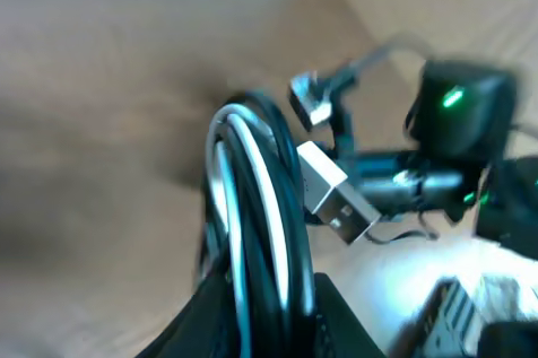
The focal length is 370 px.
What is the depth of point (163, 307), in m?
0.329
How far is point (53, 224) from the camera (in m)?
0.309
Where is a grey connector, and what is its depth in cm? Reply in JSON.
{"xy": [335, 201], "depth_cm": 26.2}
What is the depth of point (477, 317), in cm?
55.6
